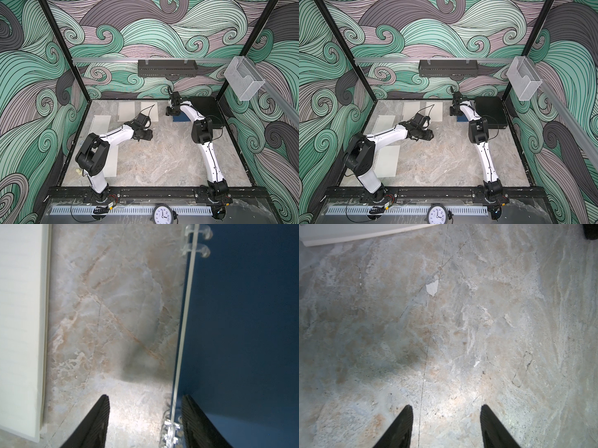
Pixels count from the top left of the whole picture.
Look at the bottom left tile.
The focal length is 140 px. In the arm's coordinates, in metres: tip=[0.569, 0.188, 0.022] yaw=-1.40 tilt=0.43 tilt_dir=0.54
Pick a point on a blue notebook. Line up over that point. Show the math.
Blue notebook: pixel (262, 310)
Where the gripper would land: (145, 393)
Gap right in the picture ≈ 0.073 m
Gap up in the picture ≈ 0.059 m
Picture right, in the arm's axes = (cos(yaw), sin(yaw)) = (cos(-1.40), sin(-1.40)) = (0.170, -0.985)
Picture up, in the arm's axes = (-sin(yaw), cos(yaw)) = (0.985, 0.170)
Move = gap right × picture right + gap up × picture up = 0.073 × (0.170, -0.985) + 0.059 × (0.985, 0.170) = (0.071, -0.062) m
New position = tip + move = (0.569, 0.188) + (0.071, -0.062) = (0.640, 0.126) m
Length of the move = √(0.071² + (-0.062)²) = 0.094 m
Already lined up (within 0.02 m)? 0.094 ≥ 0.02, so no
